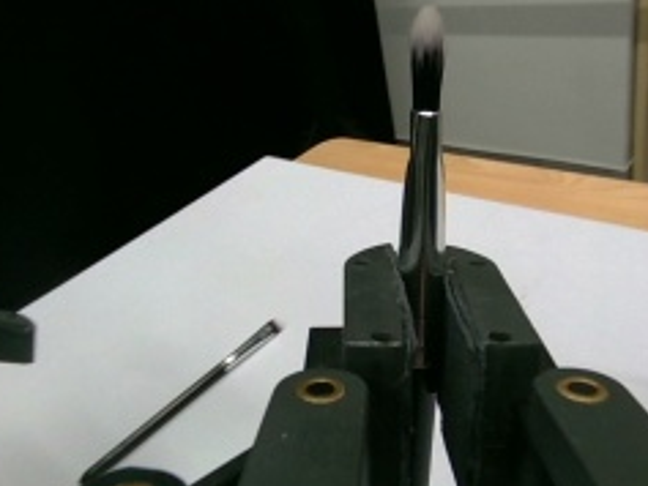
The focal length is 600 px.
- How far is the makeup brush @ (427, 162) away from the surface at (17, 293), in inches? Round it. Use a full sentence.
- The estimated distance from the surface at (17, 293) to the makeup brush @ (427, 162) is 54 in.
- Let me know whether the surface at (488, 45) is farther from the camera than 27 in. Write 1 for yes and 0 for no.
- 1
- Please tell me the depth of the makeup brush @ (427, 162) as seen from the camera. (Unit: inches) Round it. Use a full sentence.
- The makeup brush @ (427, 162) has a depth from the camera of 4 in.
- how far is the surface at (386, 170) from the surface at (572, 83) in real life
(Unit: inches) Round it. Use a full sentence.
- A string stretched from the surface at (572, 83) to the surface at (386, 170) would measure 41 in.
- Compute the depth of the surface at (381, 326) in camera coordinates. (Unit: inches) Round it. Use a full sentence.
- The photo places the surface at (381, 326) at a depth of 3 in.
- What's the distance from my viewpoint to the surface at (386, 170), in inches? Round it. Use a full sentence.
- The distance between the lens and the surface at (386, 170) is 24 in.
